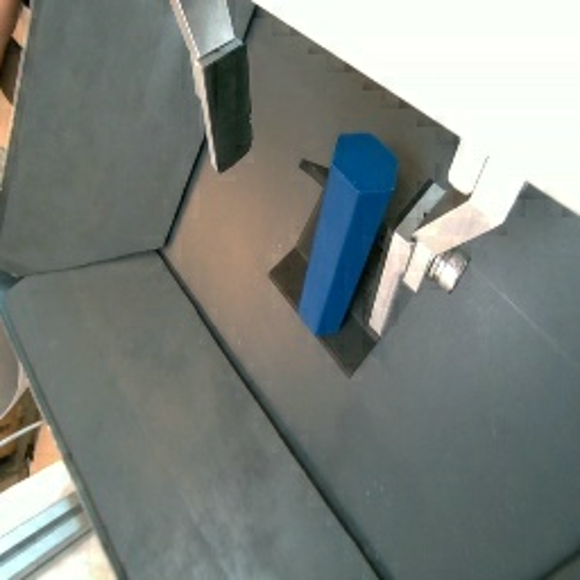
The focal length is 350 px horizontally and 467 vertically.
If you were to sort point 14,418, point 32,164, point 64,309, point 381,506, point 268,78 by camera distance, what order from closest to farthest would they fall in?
point 381,506 < point 268,78 < point 32,164 < point 64,309 < point 14,418

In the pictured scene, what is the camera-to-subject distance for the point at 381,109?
0.346m

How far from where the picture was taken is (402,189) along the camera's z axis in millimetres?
342

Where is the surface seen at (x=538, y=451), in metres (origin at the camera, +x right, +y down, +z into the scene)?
(0.219, 0.105, 0.301)

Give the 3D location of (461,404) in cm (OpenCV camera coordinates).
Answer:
(16.7, 8.1, 33.0)

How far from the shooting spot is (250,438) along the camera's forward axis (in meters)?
0.428

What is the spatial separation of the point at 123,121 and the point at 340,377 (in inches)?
13.95

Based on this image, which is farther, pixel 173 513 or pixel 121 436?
pixel 121 436

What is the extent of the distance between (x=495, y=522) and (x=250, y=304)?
1.005 feet

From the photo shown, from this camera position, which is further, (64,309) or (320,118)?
(64,309)

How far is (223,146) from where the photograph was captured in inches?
5.94

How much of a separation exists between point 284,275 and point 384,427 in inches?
6.31

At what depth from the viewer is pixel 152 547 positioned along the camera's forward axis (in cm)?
38.8

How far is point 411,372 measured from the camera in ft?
1.155

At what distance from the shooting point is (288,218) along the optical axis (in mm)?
410

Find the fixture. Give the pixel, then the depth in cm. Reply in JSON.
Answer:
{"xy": [350, 352], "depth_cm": 35.6}

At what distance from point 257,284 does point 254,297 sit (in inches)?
0.53

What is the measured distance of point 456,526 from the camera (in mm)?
341
